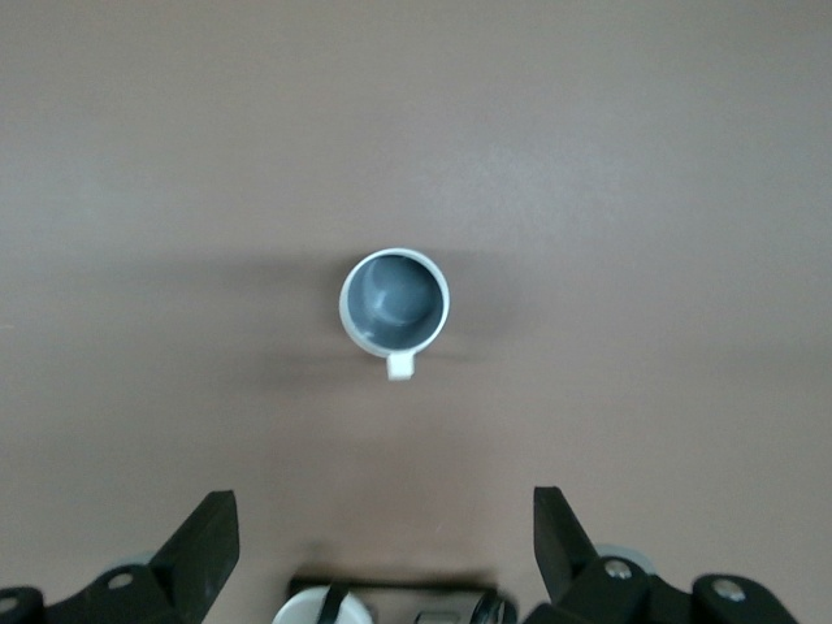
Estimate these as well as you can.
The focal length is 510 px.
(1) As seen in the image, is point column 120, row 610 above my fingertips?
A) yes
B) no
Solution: B)
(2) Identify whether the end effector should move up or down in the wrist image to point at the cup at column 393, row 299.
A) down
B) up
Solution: B)
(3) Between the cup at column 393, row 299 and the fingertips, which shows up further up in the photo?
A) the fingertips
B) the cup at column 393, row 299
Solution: B)
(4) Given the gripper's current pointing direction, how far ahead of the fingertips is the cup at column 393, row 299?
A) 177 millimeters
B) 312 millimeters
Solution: B)
